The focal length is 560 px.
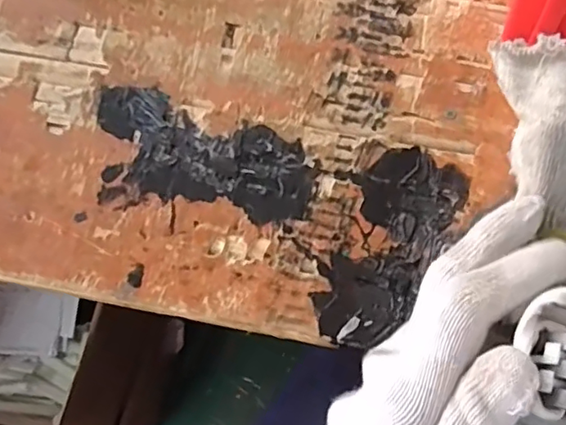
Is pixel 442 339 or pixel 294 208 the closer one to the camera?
pixel 442 339

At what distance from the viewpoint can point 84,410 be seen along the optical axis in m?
0.867

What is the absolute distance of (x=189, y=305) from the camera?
40.1 cm

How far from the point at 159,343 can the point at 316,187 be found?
0.754m

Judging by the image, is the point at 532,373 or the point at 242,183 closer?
the point at 532,373

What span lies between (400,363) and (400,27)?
0.962 ft

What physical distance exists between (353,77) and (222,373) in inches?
35.33

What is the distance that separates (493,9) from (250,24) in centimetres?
18.9

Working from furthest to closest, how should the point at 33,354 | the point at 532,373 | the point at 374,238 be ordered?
the point at 33,354
the point at 374,238
the point at 532,373

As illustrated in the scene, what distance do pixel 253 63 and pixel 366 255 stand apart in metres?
0.176

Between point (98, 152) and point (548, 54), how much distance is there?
32.1 centimetres

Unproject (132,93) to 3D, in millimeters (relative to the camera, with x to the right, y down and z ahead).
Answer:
(-111, -88, 458)

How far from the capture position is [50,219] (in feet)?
1.442

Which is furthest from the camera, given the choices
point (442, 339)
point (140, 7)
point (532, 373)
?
point (140, 7)

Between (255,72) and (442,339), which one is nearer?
(442,339)

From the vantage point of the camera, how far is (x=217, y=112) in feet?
1.447

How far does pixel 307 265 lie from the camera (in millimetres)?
394

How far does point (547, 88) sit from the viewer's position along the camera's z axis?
0.304 m

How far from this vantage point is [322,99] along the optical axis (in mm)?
431

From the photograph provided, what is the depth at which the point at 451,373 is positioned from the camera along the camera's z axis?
218 mm

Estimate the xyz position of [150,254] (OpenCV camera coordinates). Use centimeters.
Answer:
(-9.2, 3.2, 41.7)

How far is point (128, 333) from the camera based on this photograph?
3.094 feet

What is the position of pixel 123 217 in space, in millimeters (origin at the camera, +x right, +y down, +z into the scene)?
(-113, 6, 430)
